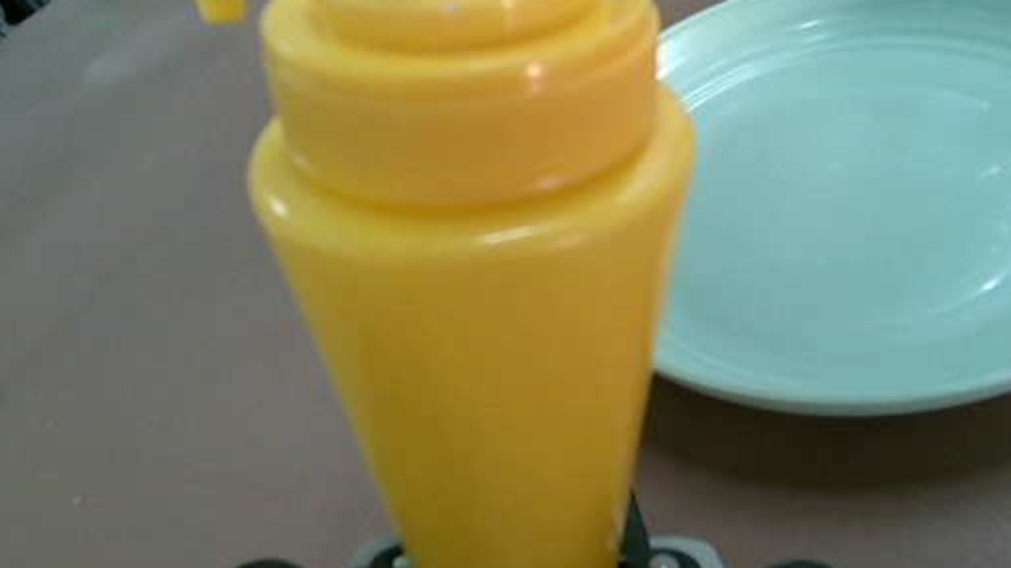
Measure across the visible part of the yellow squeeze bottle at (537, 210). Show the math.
Actual size ~ 3.8 cm
Opposite edges: (289, 283), (690, 166)
Apparent size = sqrt((690 - 289)**2 + (283 - 166)**2) = 418 px
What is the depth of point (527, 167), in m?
0.06
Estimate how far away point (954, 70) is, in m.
0.26
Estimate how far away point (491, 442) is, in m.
0.07
